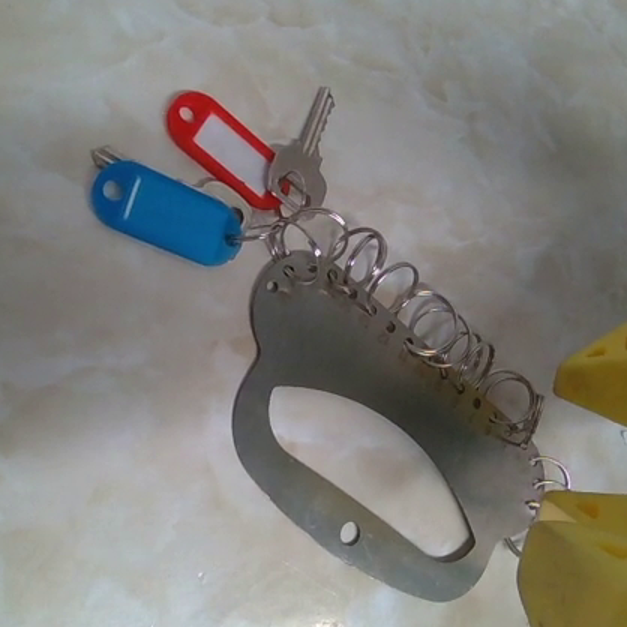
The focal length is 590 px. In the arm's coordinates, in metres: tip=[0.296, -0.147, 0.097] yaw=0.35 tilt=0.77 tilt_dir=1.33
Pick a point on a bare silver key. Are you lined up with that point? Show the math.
Bare silver key: pixel (297, 162)
Going straight down, the gripper lands at: (103, 494)
Error right in the image ≈ 0.063 m
Error up in the image ≈ 0.111 m
Image right, in the arm's axes = (cos(yaw), sin(yaw)) = (cos(0.35), sin(0.35)) = (0.939, 0.343)
Image up, in the arm's axes = (-sin(yaw), cos(yaw)) = (-0.343, 0.939)
Move = error right × image right + error up × image up = 0.063 × (0.939, 0.343) + 0.111 × (-0.343, 0.939) = (0.021, 0.126) m
New position = tip + move = (0.296, -0.147) + (0.021, 0.126) = (0.317, -0.021) m
Length of the move = √(0.021² + 0.126²) = 0.128 m
Lined up (within 0.02 m)? 0.128 ≥ 0.02, so no
